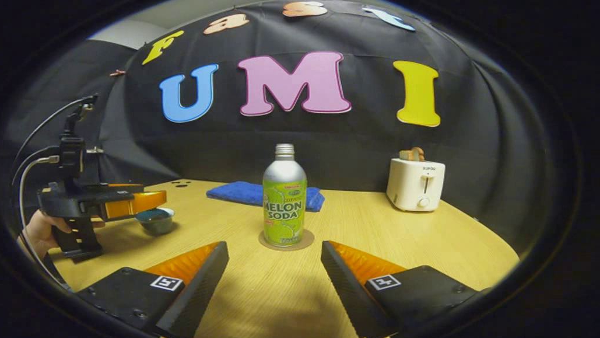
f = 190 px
Estimate how far the spot at pixel column 396, row 90 lies from the spot at pixel column 358, row 284 in the physical scene. Don't use digits.
=> Sixty-seven centimetres.
How far away does the spot at pixel column 280, row 175 sit from the point where this was shot? Don't use digits.
=> Twenty-eight centimetres.
So how far away from us is the spot at pixel column 186, row 50 in this picture? Don't use digits.
=> Fifty-six centimetres.
More than 75 centimetres between the camera and the spot at pixel column 396, row 90? Reply YES or NO.
=> NO.
Which is the far one, the spot at pixel column 358, row 284 or the spot at pixel column 344, row 249?
=> The spot at pixel column 344, row 249.
Let me know the depth of the spot at pixel column 416, row 159. Don't use digits.
=> Forty-seven centimetres.
depth of the spot at pixel column 256, row 42
Don't use digits.
=> Fifty-four centimetres.
